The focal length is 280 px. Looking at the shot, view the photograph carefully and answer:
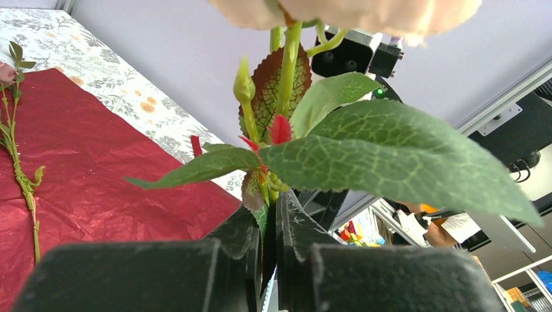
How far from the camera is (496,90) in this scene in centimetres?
68.9

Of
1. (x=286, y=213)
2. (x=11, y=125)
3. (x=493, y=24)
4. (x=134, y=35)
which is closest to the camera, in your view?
(x=286, y=213)

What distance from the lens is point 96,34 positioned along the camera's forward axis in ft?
2.64

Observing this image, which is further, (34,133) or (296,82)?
(34,133)

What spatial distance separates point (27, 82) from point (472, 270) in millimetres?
732

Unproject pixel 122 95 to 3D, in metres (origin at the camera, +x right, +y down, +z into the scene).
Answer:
(-0.387, -0.158, 0.696)

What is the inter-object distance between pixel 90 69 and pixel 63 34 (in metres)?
0.12

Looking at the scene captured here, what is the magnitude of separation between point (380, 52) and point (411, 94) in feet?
1.98

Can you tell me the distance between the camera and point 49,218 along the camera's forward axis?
40.6 cm

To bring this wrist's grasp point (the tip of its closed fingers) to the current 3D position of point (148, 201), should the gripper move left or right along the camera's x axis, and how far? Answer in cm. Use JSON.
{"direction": "left", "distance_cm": 24.6}

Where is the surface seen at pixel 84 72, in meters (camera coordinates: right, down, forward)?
(-0.459, -0.207, 0.661)

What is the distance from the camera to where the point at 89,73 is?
2.205 feet

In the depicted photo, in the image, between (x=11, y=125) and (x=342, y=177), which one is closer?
(x=342, y=177)

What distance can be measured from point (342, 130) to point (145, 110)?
0.73 m

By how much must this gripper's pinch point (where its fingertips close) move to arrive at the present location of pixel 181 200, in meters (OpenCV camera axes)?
(-0.203, 0.070, 0.446)

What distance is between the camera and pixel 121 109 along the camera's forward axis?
25.93 inches

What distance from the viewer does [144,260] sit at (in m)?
0.03

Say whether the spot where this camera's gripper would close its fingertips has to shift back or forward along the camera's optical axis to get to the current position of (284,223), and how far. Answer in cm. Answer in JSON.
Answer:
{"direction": "back", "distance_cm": 5.7}

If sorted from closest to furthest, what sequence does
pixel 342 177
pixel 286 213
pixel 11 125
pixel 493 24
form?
pixel 342 177 → pixel 286 213 → pixel 11 125 → pixel 493 24

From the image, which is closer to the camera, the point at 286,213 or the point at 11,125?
the point at 286,213

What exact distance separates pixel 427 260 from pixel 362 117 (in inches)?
2.47

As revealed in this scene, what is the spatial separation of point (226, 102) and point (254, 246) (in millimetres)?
792

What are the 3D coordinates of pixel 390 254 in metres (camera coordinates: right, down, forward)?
(0.013, 0.011, 0.032)

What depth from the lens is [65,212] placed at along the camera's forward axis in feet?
1.40

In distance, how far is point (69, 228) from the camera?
1.366ft

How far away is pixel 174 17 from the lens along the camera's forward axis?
74.8cm

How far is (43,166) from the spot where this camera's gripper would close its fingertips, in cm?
44.9
